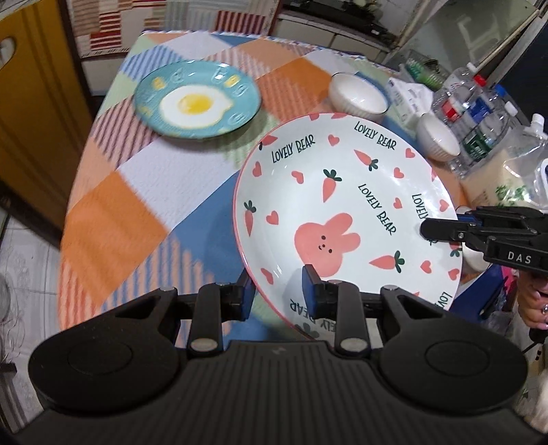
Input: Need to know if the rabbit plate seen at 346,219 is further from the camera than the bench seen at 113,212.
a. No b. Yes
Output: a.
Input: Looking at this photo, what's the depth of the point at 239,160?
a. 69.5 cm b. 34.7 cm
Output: b.
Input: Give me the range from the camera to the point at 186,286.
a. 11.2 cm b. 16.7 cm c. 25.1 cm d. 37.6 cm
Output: c.
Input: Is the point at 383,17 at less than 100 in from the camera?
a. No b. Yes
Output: b.
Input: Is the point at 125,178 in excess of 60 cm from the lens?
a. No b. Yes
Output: a.
